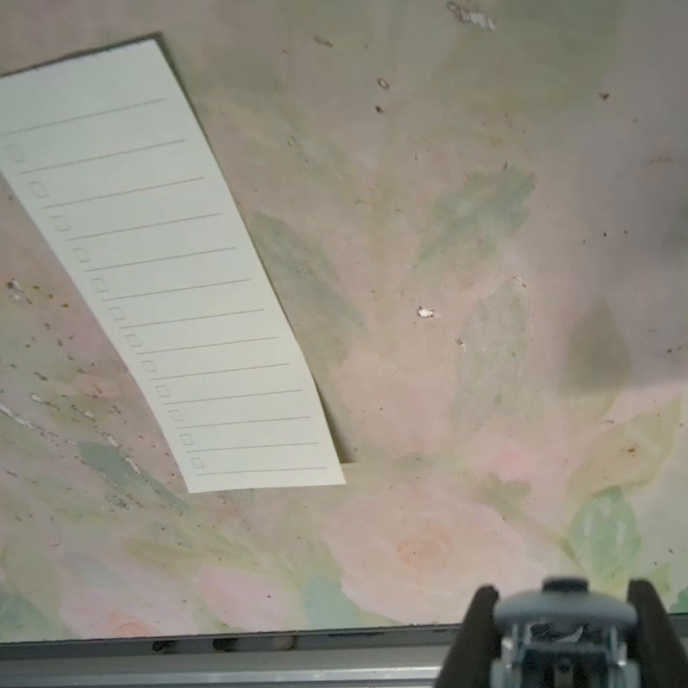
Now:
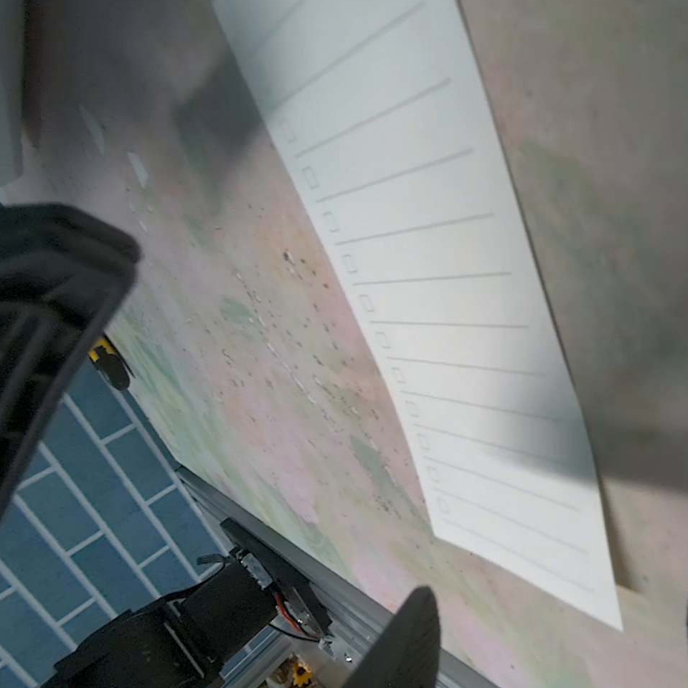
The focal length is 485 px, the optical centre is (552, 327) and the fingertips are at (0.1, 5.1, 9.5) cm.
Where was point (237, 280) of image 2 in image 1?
out of view
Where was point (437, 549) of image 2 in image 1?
[187, 518]
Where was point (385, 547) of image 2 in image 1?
[118, 553]
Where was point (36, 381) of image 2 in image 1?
out of view
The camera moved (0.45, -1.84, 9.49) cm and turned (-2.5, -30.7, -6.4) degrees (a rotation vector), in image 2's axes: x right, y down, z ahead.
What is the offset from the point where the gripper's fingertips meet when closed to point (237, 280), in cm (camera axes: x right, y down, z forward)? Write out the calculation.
Match in image 1: out of view, so can't triangulate
Depth ≈ 17.4 cm
Right of the camera = (x - centre x) × depth / focal length = (237 - 552) × 17.4 / 485 = -11.3 cm
Down from the camera = (y - centre y) × depth / focal length = (280 - 327) × 17.4 / 485 = -1.7 cm
From the fingertips = (right, down, depth) - fingertips = (-11.3, -1.7, 17.4) - (0.1, 5.1, 9.5) = (-11.4, -6.8, 7.9) cm
Would closing now pinch that exact spot? no
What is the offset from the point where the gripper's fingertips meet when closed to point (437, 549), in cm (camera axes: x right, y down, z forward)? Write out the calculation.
Match in image 1: (187, 518)
Lens distortion: small
Without the rotation = (187, 518) rotated by (2.5, 30.7, 6.4) degrees = (488, 438)
Shift in y = 438 - 549 = -111 px
Pixels from centre = 438 - 327 = 111 px
Depth = (focal length × move down - pixels from centre × move ahead) / shift = (485 × (-1.84) - 111 × 9.49) / (-111) = (-892.4 - 1053.39) / (-111) = -1945.79 / (-111) = 17.5 cm
Right of the camera ≈ -4.2 cm
Down from the camera ≈ 7.5 cm
From the fingertips = (right, down, depth) - fingertips = (-4.2, 7.5, 17.5) - (0.1, 5.1, 9.5) = (-4.3, 2.4, 8.0) cm
Would closing now pinch that exact spot? no
